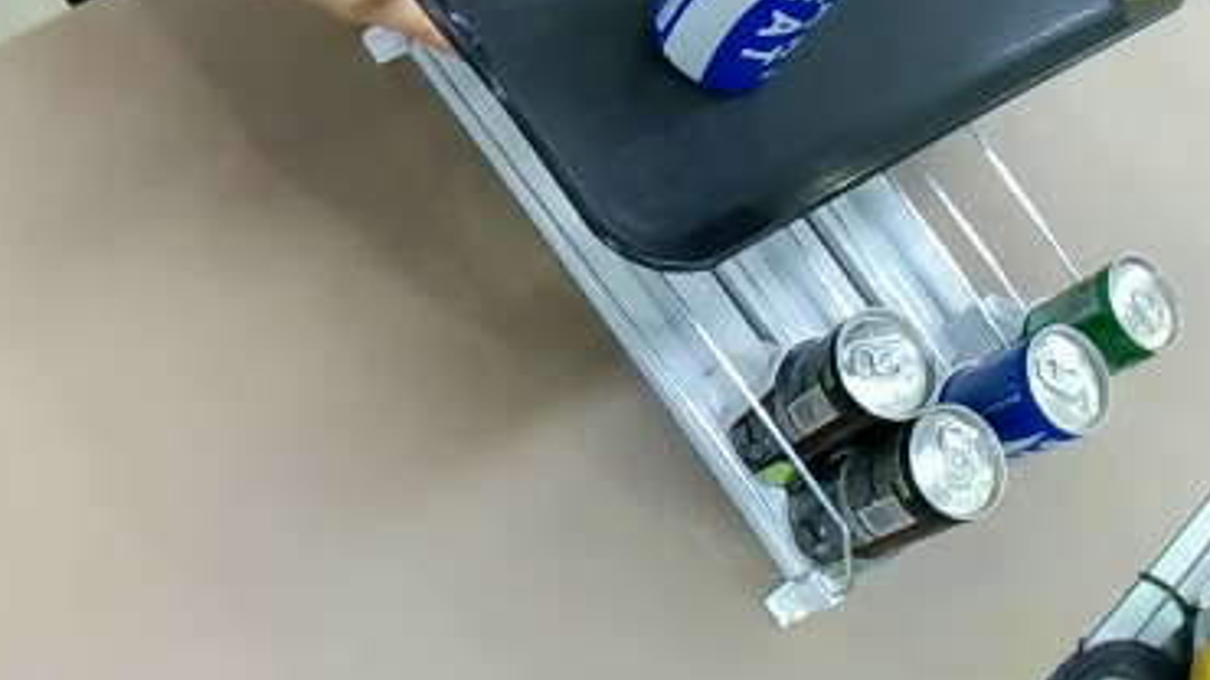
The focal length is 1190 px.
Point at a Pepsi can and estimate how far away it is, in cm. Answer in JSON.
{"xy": [1038, 390], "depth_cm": 50.2}
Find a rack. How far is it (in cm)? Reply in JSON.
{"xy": [704, 338], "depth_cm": 60.3}
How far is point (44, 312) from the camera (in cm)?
51.2
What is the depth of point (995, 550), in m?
0.647
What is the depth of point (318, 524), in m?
0.530
